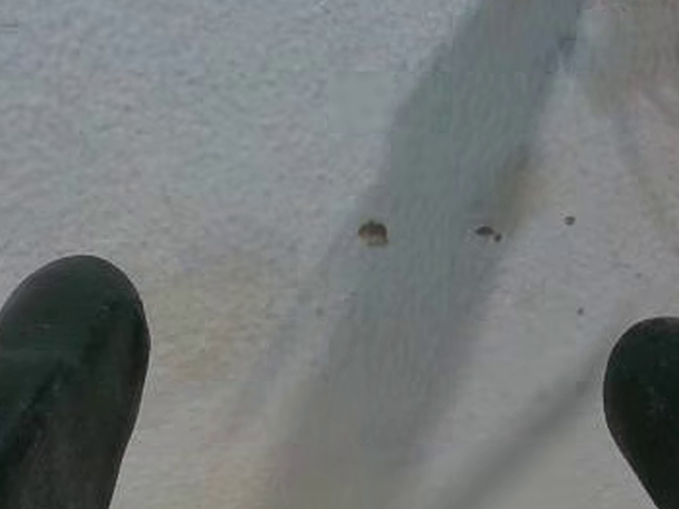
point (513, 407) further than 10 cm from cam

yes

